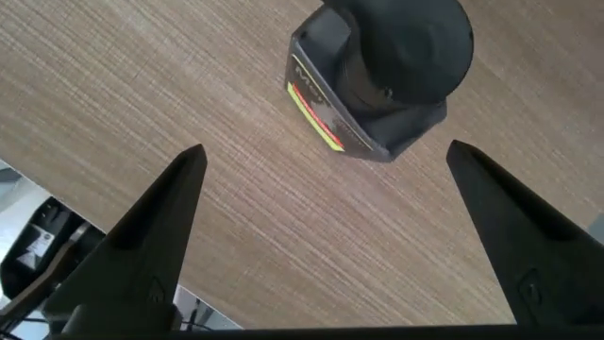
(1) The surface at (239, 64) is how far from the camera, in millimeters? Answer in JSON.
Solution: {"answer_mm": 203}
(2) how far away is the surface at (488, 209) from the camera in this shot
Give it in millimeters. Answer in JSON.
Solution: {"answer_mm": 96}
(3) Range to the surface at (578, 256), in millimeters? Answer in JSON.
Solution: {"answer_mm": 67}
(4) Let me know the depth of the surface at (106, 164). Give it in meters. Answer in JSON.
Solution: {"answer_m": 0.200}
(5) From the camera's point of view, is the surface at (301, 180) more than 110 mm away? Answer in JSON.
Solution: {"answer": true}
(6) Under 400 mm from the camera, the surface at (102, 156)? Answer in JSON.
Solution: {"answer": true}
